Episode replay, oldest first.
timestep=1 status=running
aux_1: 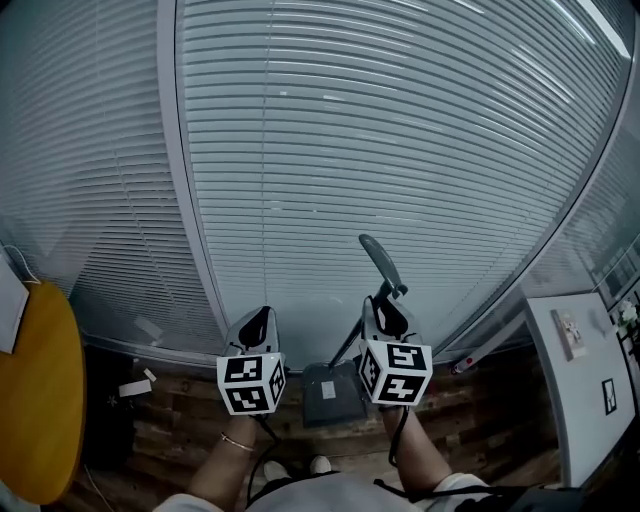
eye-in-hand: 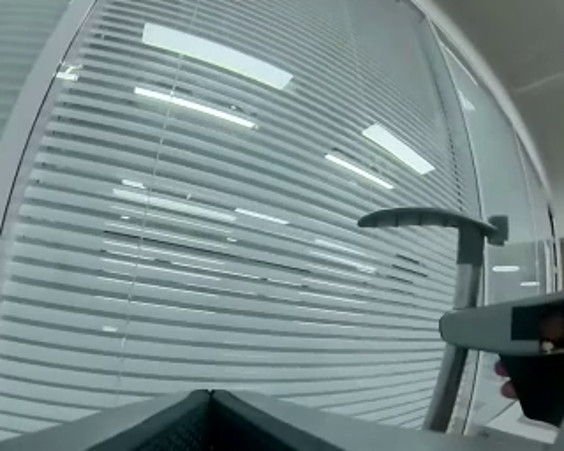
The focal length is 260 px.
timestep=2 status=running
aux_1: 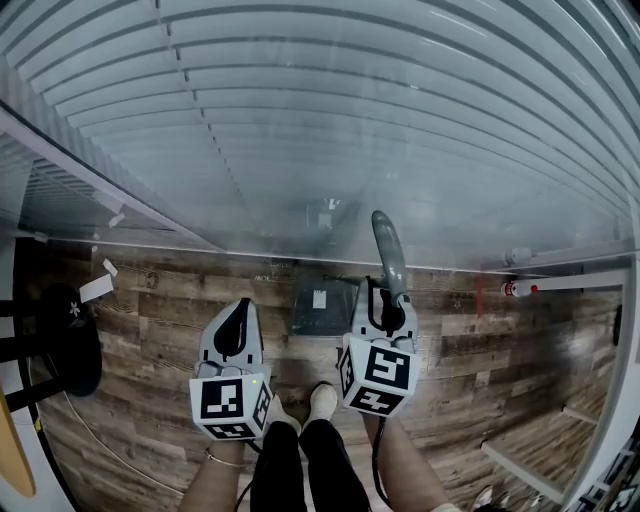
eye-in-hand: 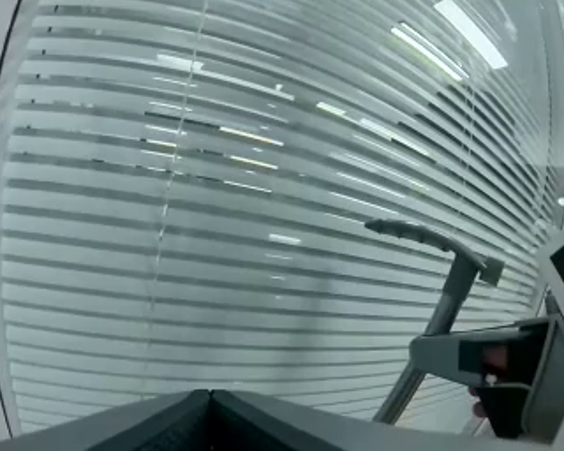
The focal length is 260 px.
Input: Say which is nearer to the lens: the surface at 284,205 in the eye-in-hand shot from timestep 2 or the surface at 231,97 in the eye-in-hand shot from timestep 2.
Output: The surface at 231,97 in the eye-in-hand shot from timestep 2
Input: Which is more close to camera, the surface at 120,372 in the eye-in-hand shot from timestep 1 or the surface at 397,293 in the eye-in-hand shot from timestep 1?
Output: The surface at 120,372 in the eye-in-hand shot from timestep 1
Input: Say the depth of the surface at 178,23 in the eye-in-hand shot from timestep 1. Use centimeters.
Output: About 33.1 centimetres
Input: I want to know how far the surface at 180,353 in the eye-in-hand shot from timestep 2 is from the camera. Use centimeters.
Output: About 27.7 centimetres
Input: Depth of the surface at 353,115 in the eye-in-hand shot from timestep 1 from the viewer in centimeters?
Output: About 48.1 centimetres
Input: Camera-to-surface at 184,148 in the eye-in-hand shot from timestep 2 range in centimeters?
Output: About 23.4 centimetres
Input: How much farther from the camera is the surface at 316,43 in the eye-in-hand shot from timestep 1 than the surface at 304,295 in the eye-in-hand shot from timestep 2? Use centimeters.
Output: 15.3 centimetres
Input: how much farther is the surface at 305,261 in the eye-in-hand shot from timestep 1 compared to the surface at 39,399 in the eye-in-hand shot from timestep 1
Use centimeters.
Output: About 20.4 centimetres
